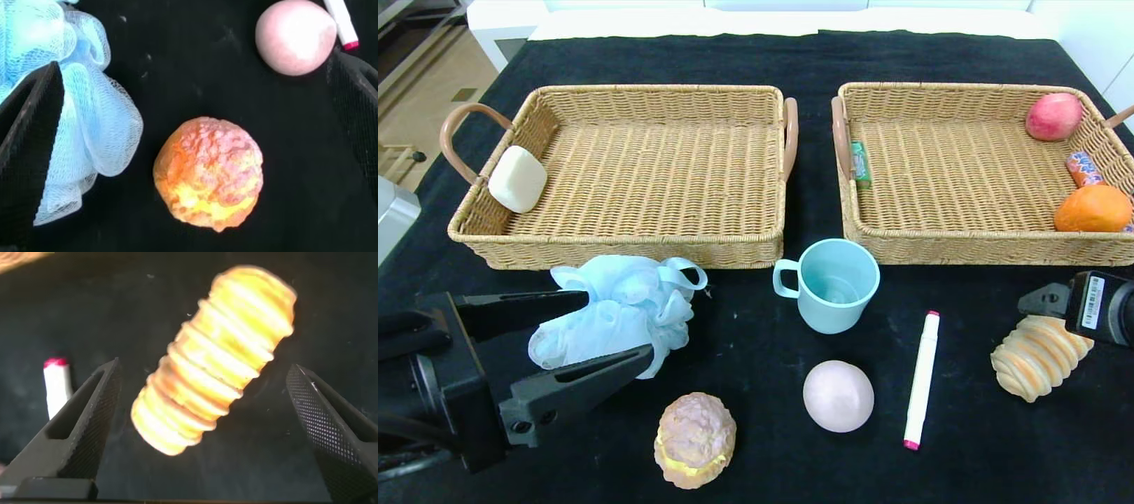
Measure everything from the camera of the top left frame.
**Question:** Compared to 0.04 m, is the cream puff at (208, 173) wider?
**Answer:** Yes

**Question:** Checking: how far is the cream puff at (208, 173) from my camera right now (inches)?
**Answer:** The depth is 8.8 in.

